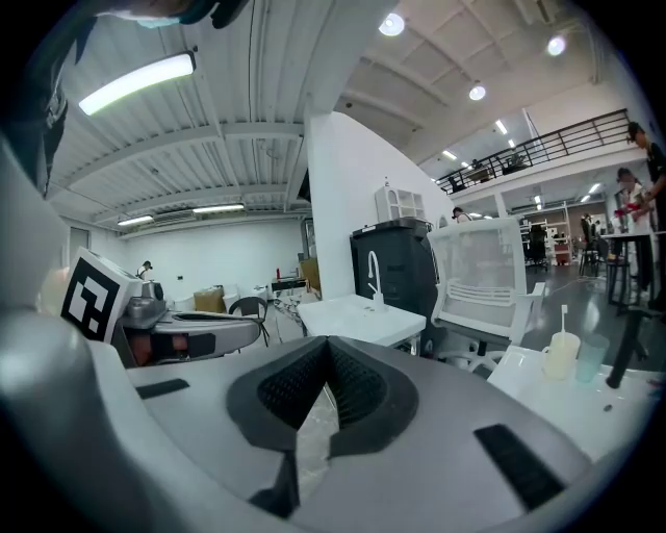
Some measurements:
Seen from the camera, the surface at (239, 236) lies at a depth of 4.24 m.
The surface at (389, 152) and the surface at (462, 353) sit about 3.45 m from each other.
Of the surface at (430, 272) and the surface at (260, 224), the one sitting further away is the surface at (260, 224).
The distance from the camera to the surface at (462, 353) is 0.74 m.
The distance from the camera to the surface at (330, 146) is 1.31 m.
Between the surface at (464, 274) and the surface at (260, 224), the distance is 4.86 m.
Judging by eye, the surface at (389, 152) is 2.73 m from the camera.
